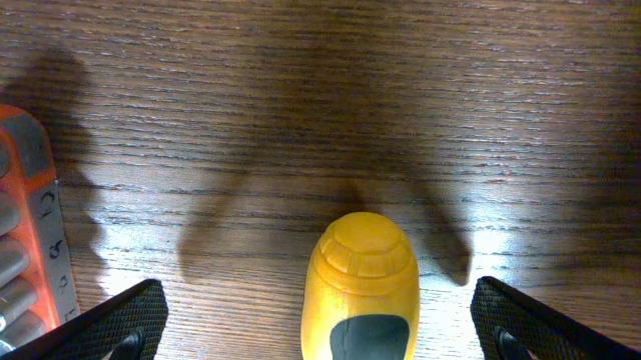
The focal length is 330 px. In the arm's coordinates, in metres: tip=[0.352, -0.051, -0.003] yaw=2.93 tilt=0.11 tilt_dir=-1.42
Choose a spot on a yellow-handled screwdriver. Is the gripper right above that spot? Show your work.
Yellow-handled screwdriver: pixel (361, 291)
Going straight down, the gripper lands at: (318, 295)
Offset right in the image ≈ 0.010 m
Offset up in the image ≈ 0.019 m
Image right, in the arm's axes = (cos(yaw), sin(yaw)) = (cos(2.93), sin(2.93)) = (-0.978, 0.210)
Image up, in the arm's axes = (-sin(yaw), cos(yaw)) = (-0.210, -0.978)
Move = offset right × image right + offset up × image up = 0.010 × (-0.978, 0.210) + 0.019 × (-0.210, -0.978) = (-0.014, -0.016) m
Goal = tip + move = (0.352, -0.051) + (-0.014, -0.016) = (0.338, -0.067) m
Distance to move = √((-0.014)² + (-0.016)²) = 0.021 m
Lined up (within 0.02 m)? 0.021 ≥ 0.02, so no
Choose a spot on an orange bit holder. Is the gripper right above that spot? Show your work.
Orange bit holder: pixel (25, 230)
Going straight down, the gripper lands at: (318, 295)
Offset right in the image ≈ -0.078 m
Offset up in the image ≈ 0.022 m
Image right, in the arm's axes = (cos(yaw), sin(yaw)) = (cos(2.93), sin(2.93)) = (-0.978, 0.210)
Image up, in the arm's axes = (-sin(yaw), cos(yaw)) = (-0.210, -0.978)
Move = offset right × image right + offset up × image up = -0.078 × (-0.978, 0.210) + 0.022 × (-0.210, -0.978) = (0.072, -0.038) m
Goal = tip + move = (0.352, -0.051) + (0.072, -0.038) = (0.424, -0.089) m
Distance to move = √(0.072² + (-0.038)²) = 0.081 m
Lined up (within 0.02 m)? 0.081 ≥ 0.02, so no
